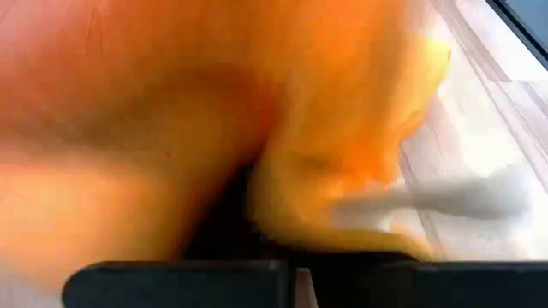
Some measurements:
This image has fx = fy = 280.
What's the distance to pixel <170, 273> from the camera position?
=> 3.4cm
Using depth, how far is pixel <80, 281> from pixel <170, 273>?
=> 1.2cm
Estimate how far from the lens pixel <253, 296> is.
=> 3.5cm
Distance from pixel <253, 296> to pixel <424, 293>?
=> 2.2cm
distance camera pixel <80, 281>
=> 3.4cm
Report the depth value at pixel <508, 264>.
=> 3.5cm
